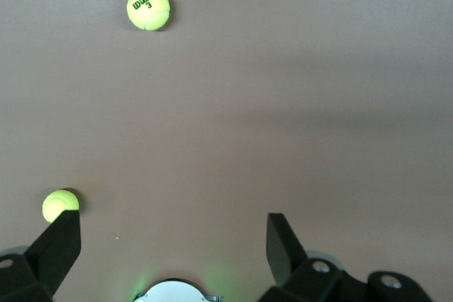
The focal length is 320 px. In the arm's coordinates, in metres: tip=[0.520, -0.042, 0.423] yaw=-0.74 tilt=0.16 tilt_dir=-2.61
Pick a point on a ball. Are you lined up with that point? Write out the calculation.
Ball: pixel (148, 4)
Going straight down, the gripper lands at: (199, 89)
Gap right in the picture ~ -0.074 m
Gap up in the picture ~ 0.145 m
Picture right, in the arm's axes = (cos(yaw), sin(yaw)) = (cos(-0.74), sin(-0.74)) = (0.738, -0.674)
Picture up, in the arm's axes = (-sin(yaw), cos(yaw)) = (0.674, 0.738)
Move = gap right * picture right + gap up * picture up = -0.074 * (0.738, -0.674) + 0.145 * (0.674, 0.738) = (0.043, 0.157) m
New position = tip + move = (0.520, -0.042) + (0.043, 0.157) = (0.563, 0.115) m
Distance to move = sqrt(0.043**2 + 0.157**2) = 0.163 m
Lined up (within 0.02 m)? 0.163 >= 0.02, so no
